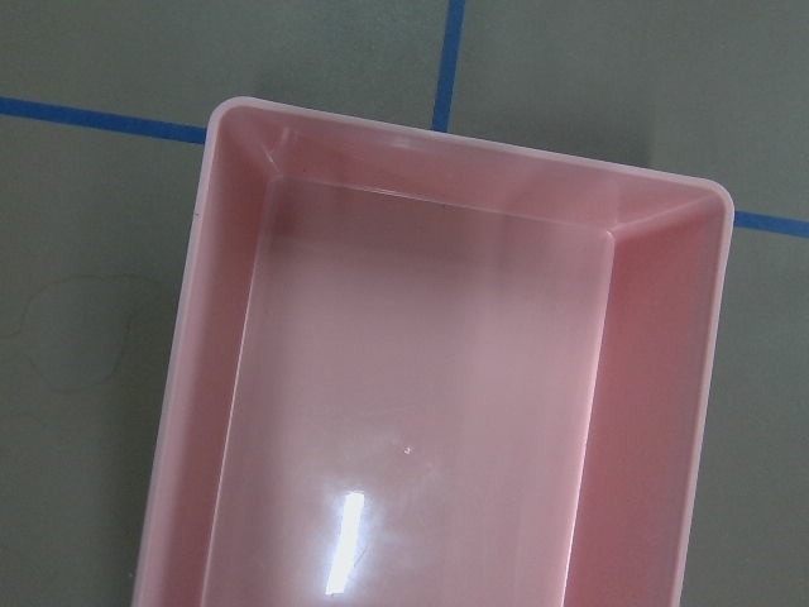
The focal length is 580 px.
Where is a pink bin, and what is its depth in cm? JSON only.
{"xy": [430, 404], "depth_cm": 36.5}
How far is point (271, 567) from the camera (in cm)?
35.3
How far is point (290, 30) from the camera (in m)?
0.360
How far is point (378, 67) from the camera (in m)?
0.365
